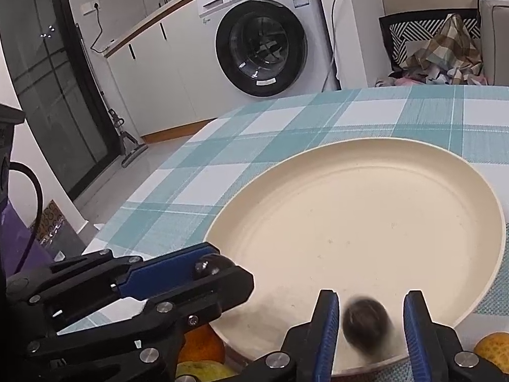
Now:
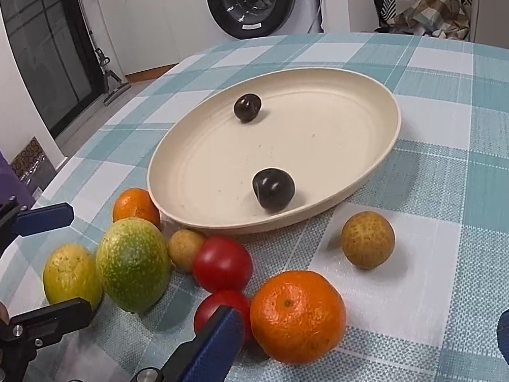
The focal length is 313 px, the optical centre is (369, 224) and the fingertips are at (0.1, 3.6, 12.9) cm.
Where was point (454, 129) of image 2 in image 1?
out of view
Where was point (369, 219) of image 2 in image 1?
[508, 347]
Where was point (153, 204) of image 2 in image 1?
[216, 335]
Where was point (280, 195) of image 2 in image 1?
[385, 336]
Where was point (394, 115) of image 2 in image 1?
[489, 200]
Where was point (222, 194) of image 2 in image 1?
[298, 308]
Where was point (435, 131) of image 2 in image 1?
out of view
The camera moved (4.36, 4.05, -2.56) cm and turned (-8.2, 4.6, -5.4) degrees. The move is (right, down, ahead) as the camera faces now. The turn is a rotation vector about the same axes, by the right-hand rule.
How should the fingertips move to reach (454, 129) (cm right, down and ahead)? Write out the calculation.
Match in image 1: out of view, so can't triangulate
Estimated depth ≈ 23.5 cm
Right of the camera ≈ 6.8 cm
Down from the camera ≈ -7.6 cm
From the fingertips = (right, down, depth) - fingertips = (6.8, -7.6, 23.5) - (0.1, 3.6, 12.9) = (6.7, -11.2, 10.6) cm
Between the fingers? no
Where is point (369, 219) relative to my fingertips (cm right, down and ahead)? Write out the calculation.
Match in image 1: (508, 347)
Lens distortion: too large to triangulate
Estimated depth ≈ 14.9 cm
Right of the camera = (x - centre x) · depth / focal length = (369 - 369) · 14.9 / 313 = 0.0 cm
Down from the camera = (y - centre y) · depth / focal length = (219 - 224) · 14.9 / 313 = -0.2 cm
From the fingertips = (right, down, depth) - fingertips = (0.0, -0.2, 14.9) - (0.1, 3.6, 12.9) = (-0.1, -3.8, 2.0) cm
Between the fingers? no
